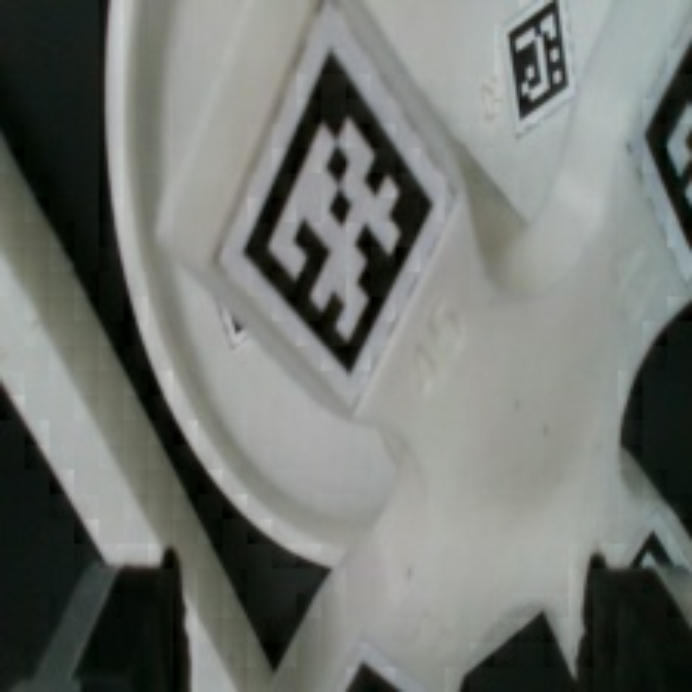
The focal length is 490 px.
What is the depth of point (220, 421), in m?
0.184
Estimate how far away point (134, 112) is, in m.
0.166
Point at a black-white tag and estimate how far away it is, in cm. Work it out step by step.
Position in the image: (344, 211)
Opposite edges: (257, 170), (433, 244)
Apparent span = √((433 − 257)² + (244 − 170)²) = 191 px
True span ≈ 2.2 cm
Depth = focal length × true span ÷ apparent span = 490 × 2.2 ÷ 191 = 5.6 cm
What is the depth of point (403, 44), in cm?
17.1
